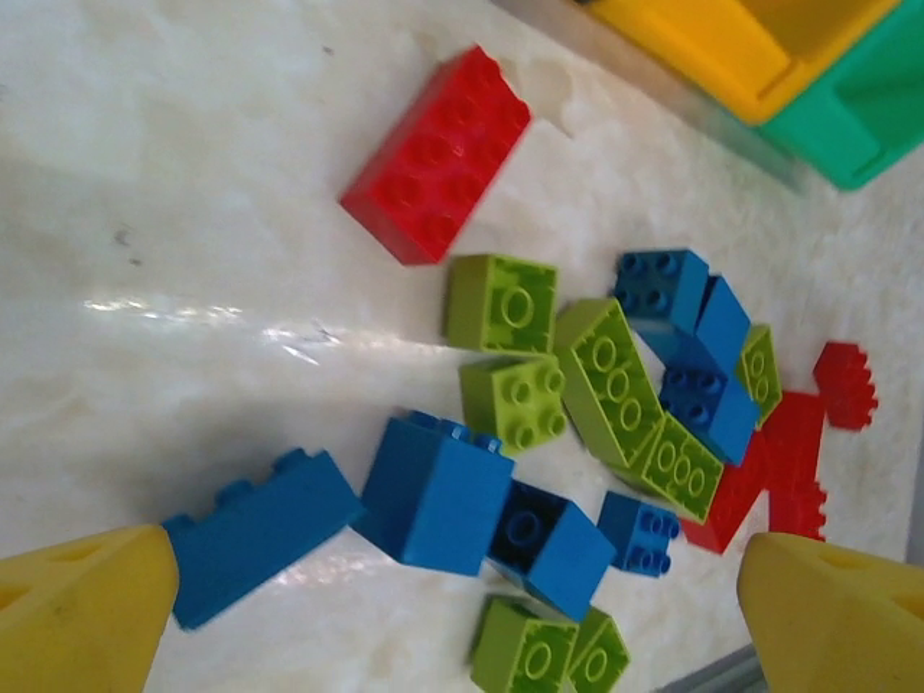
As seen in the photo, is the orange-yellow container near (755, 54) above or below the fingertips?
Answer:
Above.
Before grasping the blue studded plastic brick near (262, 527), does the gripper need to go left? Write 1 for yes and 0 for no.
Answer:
1
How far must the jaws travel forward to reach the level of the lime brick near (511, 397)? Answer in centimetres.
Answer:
9.6 centimetres.
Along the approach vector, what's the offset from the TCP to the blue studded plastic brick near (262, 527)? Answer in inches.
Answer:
1.3 inches.
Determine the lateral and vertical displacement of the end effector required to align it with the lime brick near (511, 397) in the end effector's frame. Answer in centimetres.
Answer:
Right 1.8 centimetres; down 2.6 centimetres.
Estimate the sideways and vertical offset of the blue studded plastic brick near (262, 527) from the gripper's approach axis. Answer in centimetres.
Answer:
Left 4.7 centimetres; down 2.6 centimetres.
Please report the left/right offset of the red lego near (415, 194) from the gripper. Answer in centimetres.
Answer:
Left 1.2 centimetres.
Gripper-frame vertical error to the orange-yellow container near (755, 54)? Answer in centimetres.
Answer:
Up 8.0 centimetres.
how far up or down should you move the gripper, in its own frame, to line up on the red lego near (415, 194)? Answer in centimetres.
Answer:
Up 4.1 centimetres.
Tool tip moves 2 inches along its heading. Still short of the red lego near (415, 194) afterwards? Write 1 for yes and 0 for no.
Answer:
1
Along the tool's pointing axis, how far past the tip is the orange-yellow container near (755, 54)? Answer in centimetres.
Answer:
19.1 centimetres.
